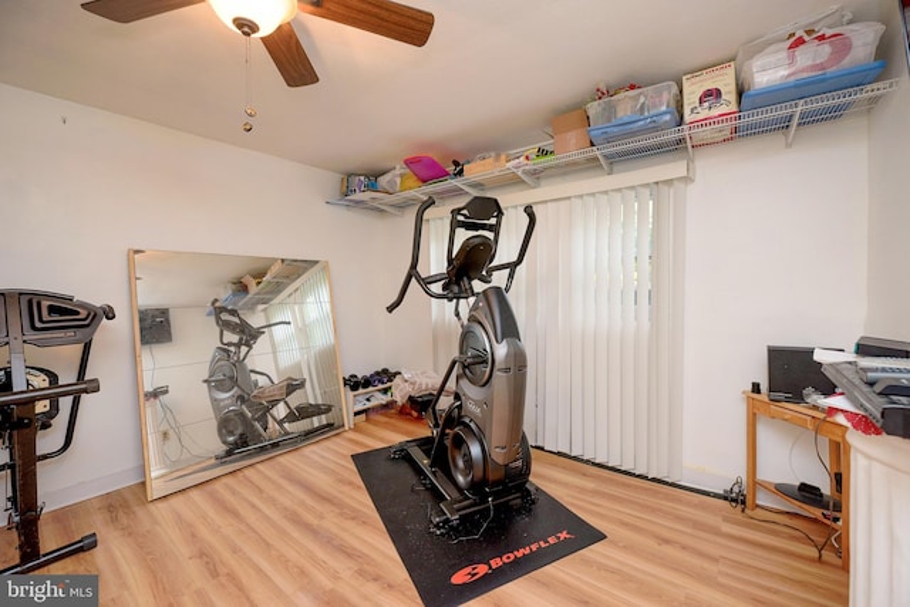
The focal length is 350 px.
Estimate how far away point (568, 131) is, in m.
2.270
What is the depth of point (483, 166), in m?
2.699
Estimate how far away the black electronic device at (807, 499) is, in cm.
177.8
